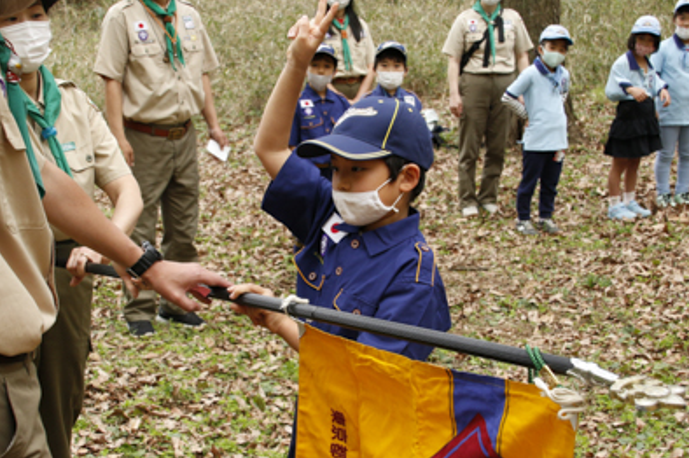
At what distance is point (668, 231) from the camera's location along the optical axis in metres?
9.31

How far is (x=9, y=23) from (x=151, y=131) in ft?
11.4

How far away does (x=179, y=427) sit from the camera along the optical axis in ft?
17.6

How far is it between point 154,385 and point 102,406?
482 millimetres

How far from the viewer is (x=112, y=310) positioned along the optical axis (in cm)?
748

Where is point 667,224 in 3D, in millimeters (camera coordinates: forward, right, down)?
(9483, 3787, -45)

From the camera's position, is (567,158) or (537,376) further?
(567,158)

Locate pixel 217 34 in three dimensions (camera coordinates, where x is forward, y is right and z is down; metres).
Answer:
(16.48, -2.63, -4.02)

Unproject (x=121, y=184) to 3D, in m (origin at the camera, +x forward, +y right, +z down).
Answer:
(3.95, -1.12, -0.22)

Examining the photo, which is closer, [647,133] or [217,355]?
[217,355]

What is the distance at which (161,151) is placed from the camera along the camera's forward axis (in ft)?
22.8

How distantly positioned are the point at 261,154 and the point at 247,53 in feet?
43.1

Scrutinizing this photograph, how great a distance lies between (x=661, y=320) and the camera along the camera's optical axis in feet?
23.6

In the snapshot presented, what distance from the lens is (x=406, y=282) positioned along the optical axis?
2.77 metres

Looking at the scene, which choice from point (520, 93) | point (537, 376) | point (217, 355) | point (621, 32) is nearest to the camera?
point (537, 376)

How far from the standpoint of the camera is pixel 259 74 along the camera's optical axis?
586 inches

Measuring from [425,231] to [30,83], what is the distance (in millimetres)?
6601

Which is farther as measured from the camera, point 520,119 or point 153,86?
point 520,119

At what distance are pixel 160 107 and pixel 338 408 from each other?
4919mm

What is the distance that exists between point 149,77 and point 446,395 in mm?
5403

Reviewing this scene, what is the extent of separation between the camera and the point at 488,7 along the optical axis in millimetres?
10206

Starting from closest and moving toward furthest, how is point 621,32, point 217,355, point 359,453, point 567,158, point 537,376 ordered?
point 537,376, point 359,453, point 217,355, point 567,158, point 621,32

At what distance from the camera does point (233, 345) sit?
6.83 meters
